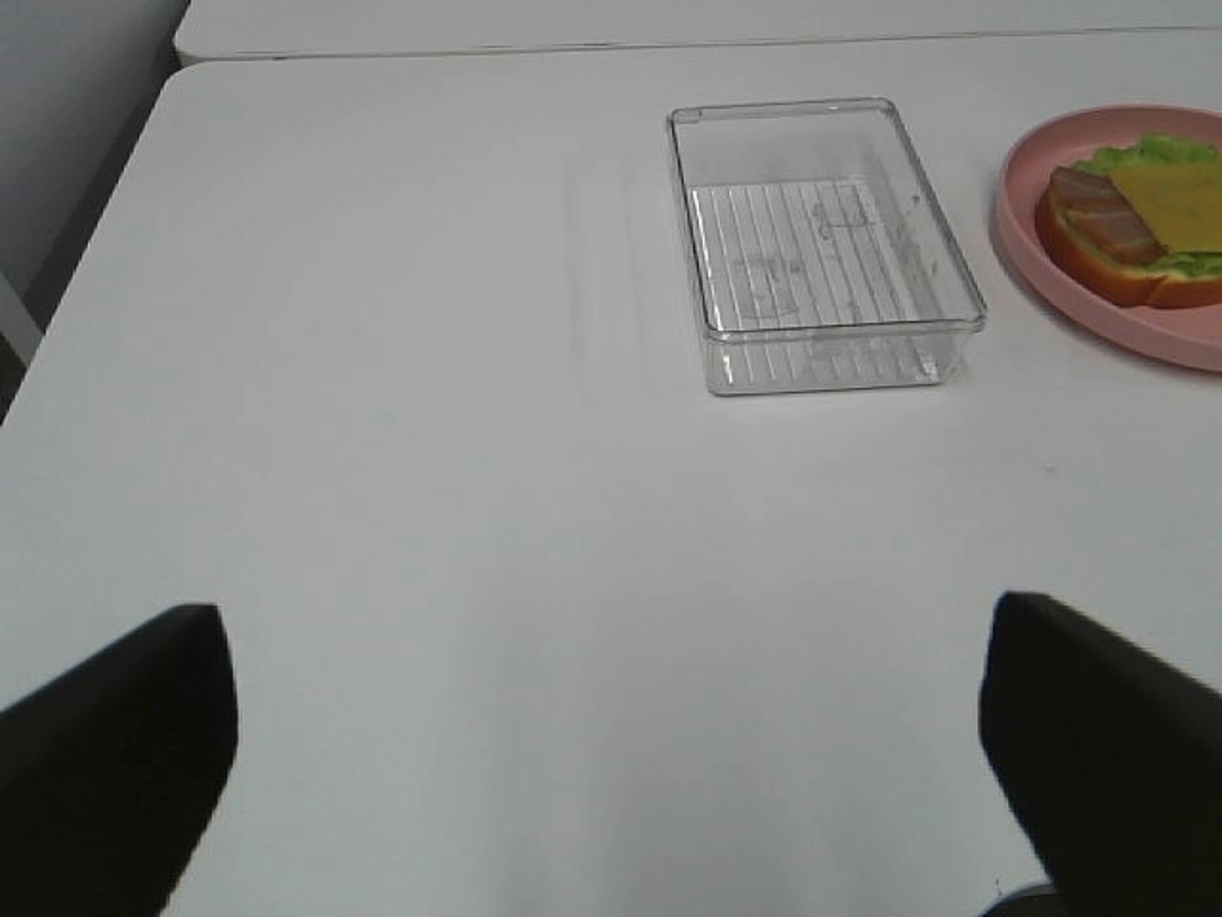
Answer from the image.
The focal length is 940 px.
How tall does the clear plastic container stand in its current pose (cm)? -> 4.9
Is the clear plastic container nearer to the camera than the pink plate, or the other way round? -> pink plate
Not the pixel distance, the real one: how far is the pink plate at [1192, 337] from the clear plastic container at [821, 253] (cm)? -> 19.0
